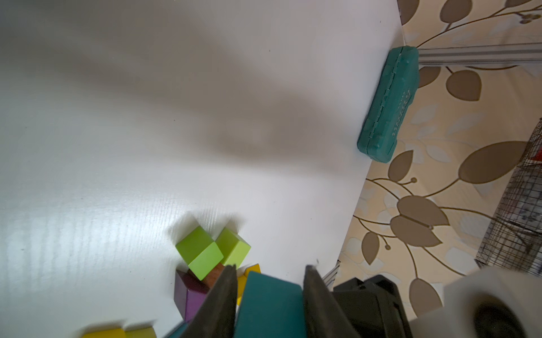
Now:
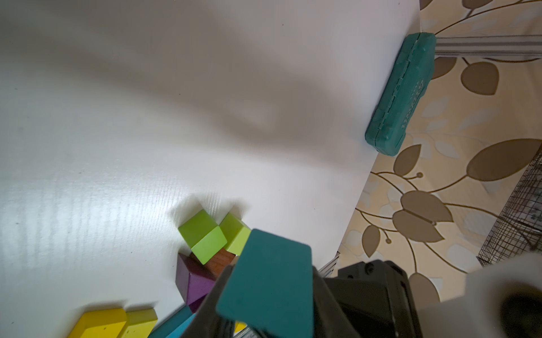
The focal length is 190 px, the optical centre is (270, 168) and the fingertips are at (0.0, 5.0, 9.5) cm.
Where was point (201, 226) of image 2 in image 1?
[198, 242]
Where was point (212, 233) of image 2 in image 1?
[208, 249]
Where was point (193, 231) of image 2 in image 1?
[190, 247]
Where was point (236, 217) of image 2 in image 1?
[232, 232]
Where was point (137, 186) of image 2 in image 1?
[135, 207]
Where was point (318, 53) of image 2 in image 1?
[305, 71]
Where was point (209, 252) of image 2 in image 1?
[206, 267]
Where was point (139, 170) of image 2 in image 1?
[137, 192]
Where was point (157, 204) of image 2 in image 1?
[154, 223]
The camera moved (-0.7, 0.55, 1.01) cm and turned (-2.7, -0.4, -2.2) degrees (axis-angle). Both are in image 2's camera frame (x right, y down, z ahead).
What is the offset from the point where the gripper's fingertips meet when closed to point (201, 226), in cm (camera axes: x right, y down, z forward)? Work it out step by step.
In image 1: (198, 242)
Lens distortion: small
Corrected for the turn = (198, 242) rotated by (2.7, 0.4, 2.2) degrees = (198, 229)
Disparity in x = 198 - 201 = -3 px, too small to triangulate
Estimated depth ≈ 18.2 cm
Right of the camera ≈ -6.6 cm
Down from the camera ≈ 5.2 cm
Offset = (right, down, depth) - fingertips = (-6.6, 5.2, 18.2) - (0.0, 5.0, 9.5) = (-6.6, 0.2, 8.7) cm
Would the fingertips close on that exact spot? no
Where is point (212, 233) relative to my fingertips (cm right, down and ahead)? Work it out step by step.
In image 1: (208, 249)
Lens distortion: small
Corrected for the turn = (208, 249) rotated by (2.7, 0.4, 2.2) degrees = (208, 236)
Disparity in x = 208 - 212 = -4 px, too small to triangulate
Estimated depth ≈ 17.8 cm
Right of the camera ≈ -5.5 cm
Down from the camera ≈ 5.8 cm
Offset = (right, down, depth) - fingertips = (-5.5, 5.8, 17.8) - (0.0, 5.0, 9.5) = (-5.5, 0.8, 8.3) cm
Would the fingertips close on that exact spot? no
